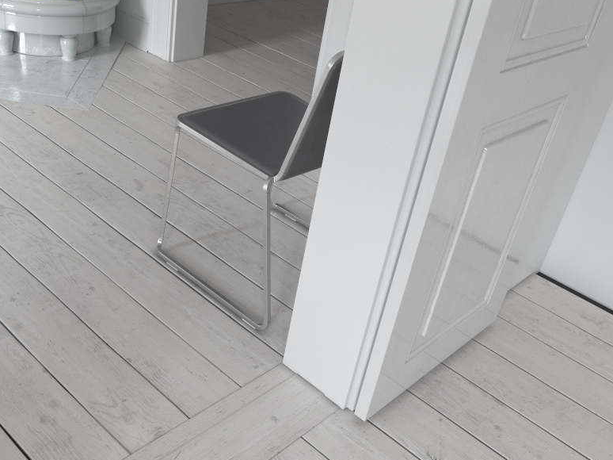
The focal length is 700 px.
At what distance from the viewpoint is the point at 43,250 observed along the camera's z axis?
2124 mm

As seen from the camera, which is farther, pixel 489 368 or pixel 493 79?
pixel 489 368

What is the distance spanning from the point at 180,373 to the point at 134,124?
154 cm

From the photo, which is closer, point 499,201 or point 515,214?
point 499,201

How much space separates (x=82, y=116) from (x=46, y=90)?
31cm

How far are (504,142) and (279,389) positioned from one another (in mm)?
809

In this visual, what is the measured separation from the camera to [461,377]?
1951 millimetres

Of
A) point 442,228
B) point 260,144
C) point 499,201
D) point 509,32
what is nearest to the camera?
point 509,32

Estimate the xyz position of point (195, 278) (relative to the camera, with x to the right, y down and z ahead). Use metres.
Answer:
(-0.33, 0.15, 2.10)

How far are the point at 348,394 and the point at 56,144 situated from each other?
5.45ft

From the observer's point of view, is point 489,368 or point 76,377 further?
point 489,368

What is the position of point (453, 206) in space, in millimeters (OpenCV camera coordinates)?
(308, -48, 1494)

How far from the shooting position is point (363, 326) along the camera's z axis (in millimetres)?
1632

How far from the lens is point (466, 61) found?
49.7 inches

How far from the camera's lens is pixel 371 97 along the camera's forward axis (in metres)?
1.43

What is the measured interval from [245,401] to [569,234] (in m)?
1.34

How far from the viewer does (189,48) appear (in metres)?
3.81

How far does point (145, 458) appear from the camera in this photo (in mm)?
1526

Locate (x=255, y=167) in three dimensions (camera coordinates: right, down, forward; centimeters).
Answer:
(-13, -16, 185)

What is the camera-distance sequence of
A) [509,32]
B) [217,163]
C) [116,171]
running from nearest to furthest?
[509,32]
[116,171]
[217,163]

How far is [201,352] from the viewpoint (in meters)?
1.86

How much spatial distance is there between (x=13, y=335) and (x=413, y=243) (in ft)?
3.50

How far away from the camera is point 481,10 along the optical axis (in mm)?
1219
